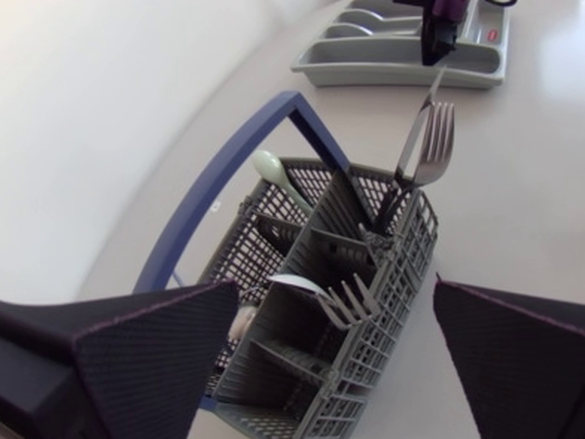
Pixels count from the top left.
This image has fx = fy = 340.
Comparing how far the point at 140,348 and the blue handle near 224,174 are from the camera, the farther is the blue handle near 224,174.
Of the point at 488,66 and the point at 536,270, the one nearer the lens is the point at 536,270.
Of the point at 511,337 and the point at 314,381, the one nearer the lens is the point at 511,337.
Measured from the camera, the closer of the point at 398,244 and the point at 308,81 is the point at 398,244.
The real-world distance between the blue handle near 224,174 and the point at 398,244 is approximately 5.0 inches.
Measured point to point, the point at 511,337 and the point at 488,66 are 19.7 inches apart.
